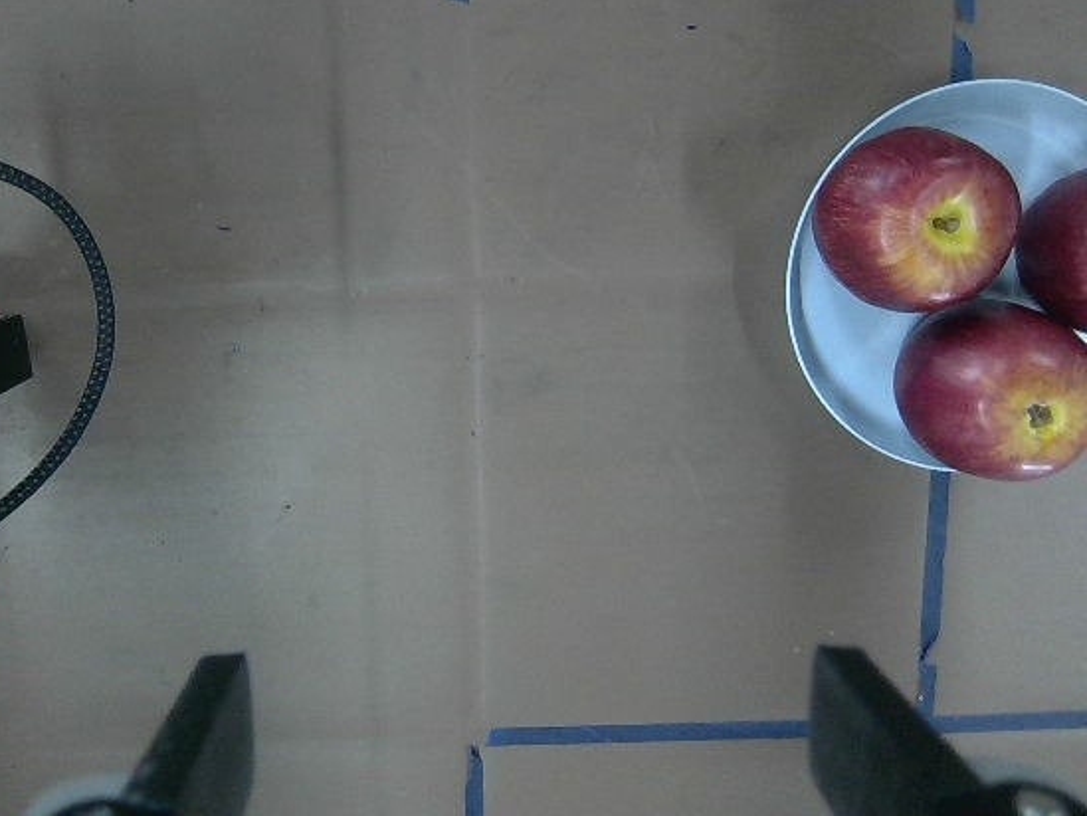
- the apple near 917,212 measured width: 78 mm
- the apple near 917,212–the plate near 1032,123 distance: 107 mm
